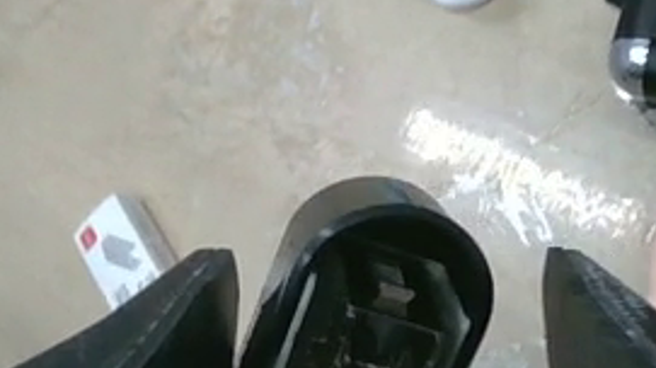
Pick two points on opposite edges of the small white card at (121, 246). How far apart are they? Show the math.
True size: about 3.4 cm
Endpoints: (88, 267), (156, 225)
Size in the image = sqrt((156 - 88)^2 + (267 - 225)^2) = 80 px
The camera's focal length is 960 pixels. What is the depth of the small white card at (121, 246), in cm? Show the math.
Depth = focal length * true size / size in the image = 960 * 3.4 / 80 = 40.8 cm
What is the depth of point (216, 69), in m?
0.430
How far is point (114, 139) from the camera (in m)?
0.445
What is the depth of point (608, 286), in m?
0.124
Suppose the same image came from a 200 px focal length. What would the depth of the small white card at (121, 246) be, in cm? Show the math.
Depth = focal length * true size / size in the image = 200 * 3.4 / 80 = 8.5 cm
